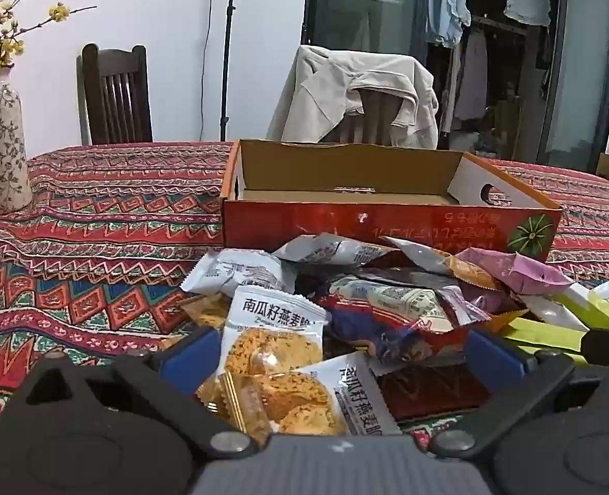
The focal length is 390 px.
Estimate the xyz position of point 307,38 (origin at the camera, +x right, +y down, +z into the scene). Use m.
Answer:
(-0.004, -1.117, 1.861)

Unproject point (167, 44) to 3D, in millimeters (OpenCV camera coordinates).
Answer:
(-554, -779, 1290)

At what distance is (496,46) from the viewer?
311.7 cm

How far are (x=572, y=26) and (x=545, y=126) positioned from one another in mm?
790

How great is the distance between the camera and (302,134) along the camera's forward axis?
1251mm

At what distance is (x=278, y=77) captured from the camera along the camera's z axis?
73.41 inches

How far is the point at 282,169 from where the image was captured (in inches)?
19.99

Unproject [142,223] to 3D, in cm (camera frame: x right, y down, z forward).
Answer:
(-18.1, -2.5, 40.3)

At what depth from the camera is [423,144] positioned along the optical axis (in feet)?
4.326

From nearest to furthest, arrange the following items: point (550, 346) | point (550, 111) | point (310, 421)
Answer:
point (310, 421) → point (550, 346) → point (550, 111)

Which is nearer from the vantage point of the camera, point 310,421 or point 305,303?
point 310,421

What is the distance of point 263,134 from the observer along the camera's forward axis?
1.948m

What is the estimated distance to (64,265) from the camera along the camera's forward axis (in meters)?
0.315

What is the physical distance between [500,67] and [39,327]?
4201 millimetres

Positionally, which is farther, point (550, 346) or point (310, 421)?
point (550, 346)

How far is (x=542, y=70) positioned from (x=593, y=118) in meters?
1.227

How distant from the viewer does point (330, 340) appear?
249mm

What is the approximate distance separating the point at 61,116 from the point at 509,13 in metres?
3.203

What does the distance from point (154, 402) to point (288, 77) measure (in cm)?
133.1

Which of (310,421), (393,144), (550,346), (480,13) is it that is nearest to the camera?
(310,421)

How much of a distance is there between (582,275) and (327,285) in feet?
0.998

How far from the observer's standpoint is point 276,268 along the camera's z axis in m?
0.273

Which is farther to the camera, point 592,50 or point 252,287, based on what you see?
point 592,50
